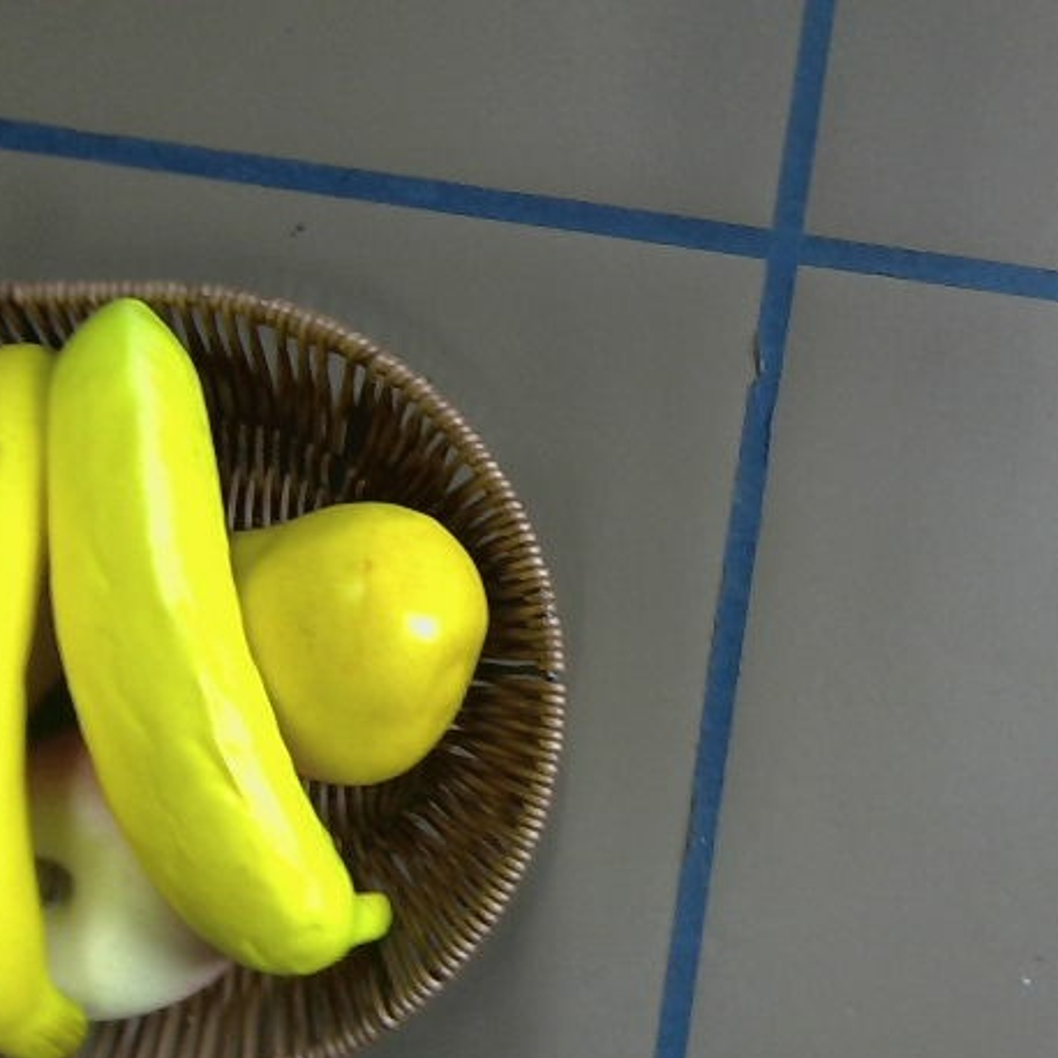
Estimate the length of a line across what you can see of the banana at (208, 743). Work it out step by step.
True span: about 15.9 cm
Edge pixels: (64, 348), (292, 973)
Span in the image = sqrt((292 - 64)^2 + (973 - 348)^2) = 665 px
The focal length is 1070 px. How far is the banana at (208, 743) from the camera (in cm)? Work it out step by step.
Distance = focal length * true span / span in the image = 1070 * 15.9 / 665 = 25.6 cm
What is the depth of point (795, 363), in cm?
35.6
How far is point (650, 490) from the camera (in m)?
0.35
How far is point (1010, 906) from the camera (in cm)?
35.1
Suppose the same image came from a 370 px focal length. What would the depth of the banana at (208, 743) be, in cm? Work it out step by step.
Distance = focal length * true span / span in the image = 370 * 15.9 / 665 = 8.8 cm
